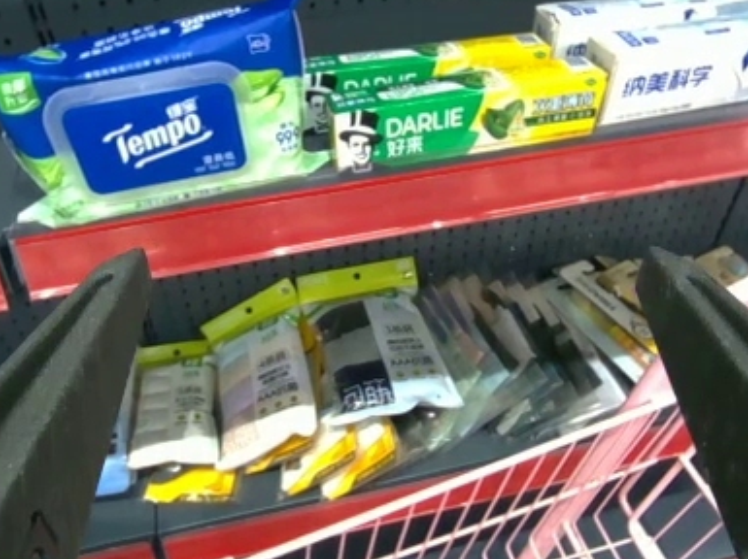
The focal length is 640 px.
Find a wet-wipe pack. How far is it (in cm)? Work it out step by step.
Pixel: (146, 111)
Edges: (9, 138), (301, 81)
Size in pixels = √((301 − 9)² + (138 − 81)²) = 298 px
Physical size ≈ 17.2 cm
Depth = focal length × physical size ÷ size in pixels = 640 × 17.2 ÷ 298 = 36.9 cm
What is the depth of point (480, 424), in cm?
80.3
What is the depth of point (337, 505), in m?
0.753
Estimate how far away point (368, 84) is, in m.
0.443
